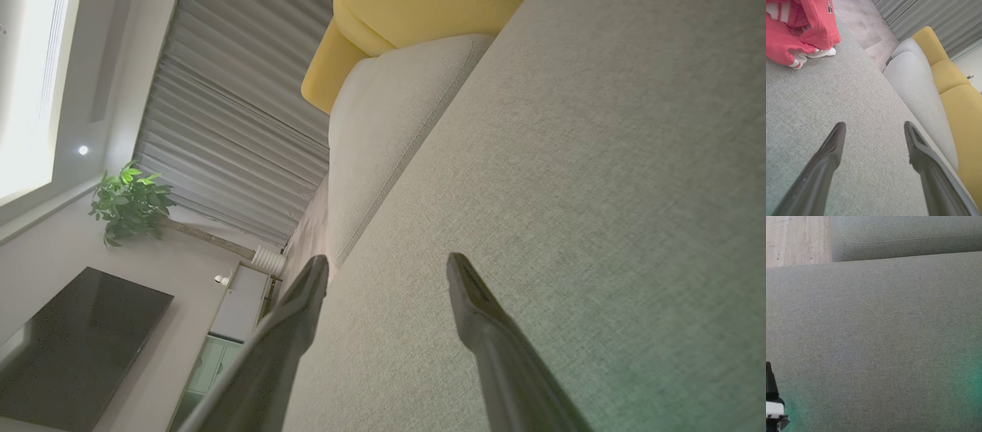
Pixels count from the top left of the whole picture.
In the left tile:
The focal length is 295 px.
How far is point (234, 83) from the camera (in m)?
3.182
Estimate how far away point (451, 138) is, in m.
0.305
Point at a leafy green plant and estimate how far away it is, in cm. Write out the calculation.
Pixel: (128, 201)
Endpoints: (117, 174), (148, 236)
Span in pixels = √((148 − 117)² + (236 − 174)²) = 69 px
Actual span ≈ 72.2 cm
Depth = focal length × actual span / span in pixels = 295 × 72.2 / 69 = 308.7 cm
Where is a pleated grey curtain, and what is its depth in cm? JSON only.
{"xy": [239, 132], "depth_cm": 342.2}
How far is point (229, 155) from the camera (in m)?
3.527
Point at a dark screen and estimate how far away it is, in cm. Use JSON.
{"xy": [72, 342], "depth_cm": 192.5}
